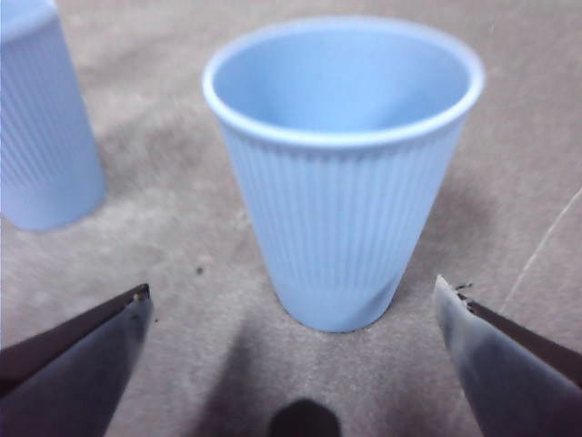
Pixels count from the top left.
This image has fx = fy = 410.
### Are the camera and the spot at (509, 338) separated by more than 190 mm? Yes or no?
no

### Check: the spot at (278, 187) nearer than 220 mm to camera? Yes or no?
yes

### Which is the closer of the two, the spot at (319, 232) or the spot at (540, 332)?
the spot at (319, 232)

